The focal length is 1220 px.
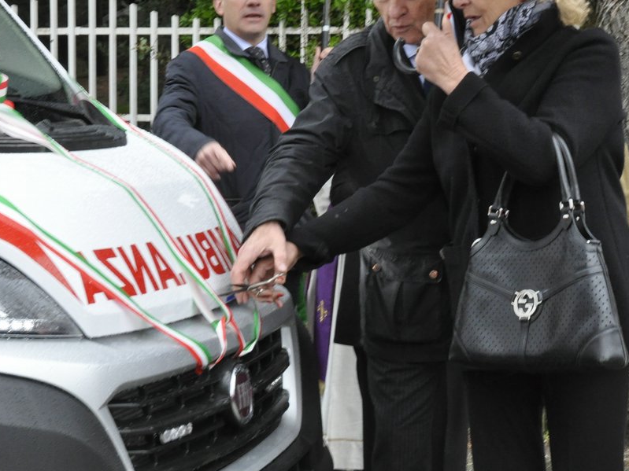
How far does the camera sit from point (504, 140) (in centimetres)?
254

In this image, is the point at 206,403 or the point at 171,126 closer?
the point at 206,403

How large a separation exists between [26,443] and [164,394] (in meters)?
0.36

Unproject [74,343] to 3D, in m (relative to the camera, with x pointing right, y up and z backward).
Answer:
(-0.43, -0.19, -2.19)

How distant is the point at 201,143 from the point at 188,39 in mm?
3996

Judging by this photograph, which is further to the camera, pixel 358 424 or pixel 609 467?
pixel 358 424

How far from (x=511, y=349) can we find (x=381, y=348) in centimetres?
87

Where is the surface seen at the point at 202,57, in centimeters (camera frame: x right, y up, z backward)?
(-43, 68, -470)

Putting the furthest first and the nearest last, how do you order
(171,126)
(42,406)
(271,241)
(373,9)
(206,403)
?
1. (373,9)
2. (171,126)
3. (271,241)
4. (206,403)
5. (42,406)

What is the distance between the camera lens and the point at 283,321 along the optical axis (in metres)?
2.98

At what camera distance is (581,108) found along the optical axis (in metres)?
2.62

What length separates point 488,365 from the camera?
8.47 ft

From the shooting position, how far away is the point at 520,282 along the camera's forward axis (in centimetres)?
254

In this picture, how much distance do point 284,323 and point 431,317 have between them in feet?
1.65

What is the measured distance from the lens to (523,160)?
2.54m

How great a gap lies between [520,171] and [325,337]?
2238 millimetres

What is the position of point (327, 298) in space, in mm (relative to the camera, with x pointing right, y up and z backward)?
(47, -236, -4582)

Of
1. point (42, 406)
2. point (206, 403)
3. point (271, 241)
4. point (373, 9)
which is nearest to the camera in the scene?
point (42, 406)

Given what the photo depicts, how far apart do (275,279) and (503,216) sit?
58cm

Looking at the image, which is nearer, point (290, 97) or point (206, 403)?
point (206, 403)

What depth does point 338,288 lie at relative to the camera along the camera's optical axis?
162 inches

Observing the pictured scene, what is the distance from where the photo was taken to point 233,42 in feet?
15.5

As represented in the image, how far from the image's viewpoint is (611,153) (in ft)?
9.00
